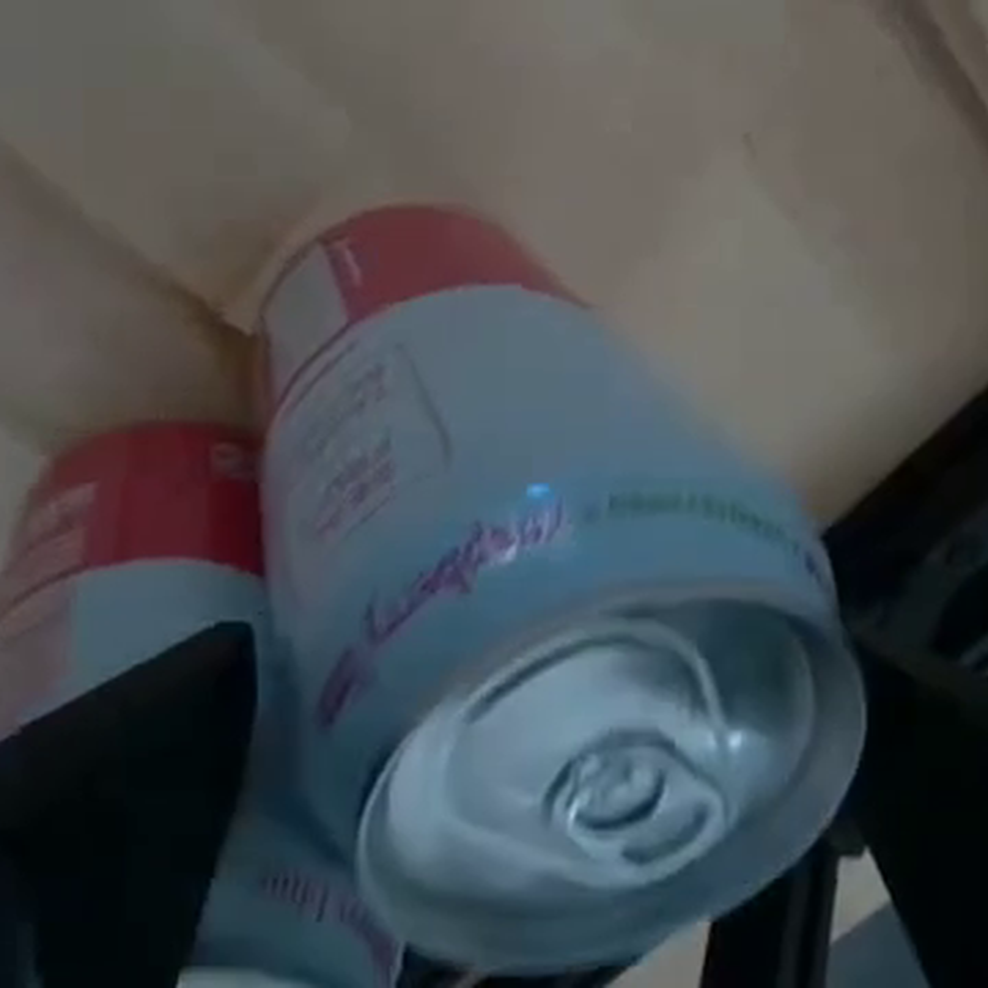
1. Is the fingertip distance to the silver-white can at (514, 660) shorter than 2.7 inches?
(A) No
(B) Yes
(B) Yes
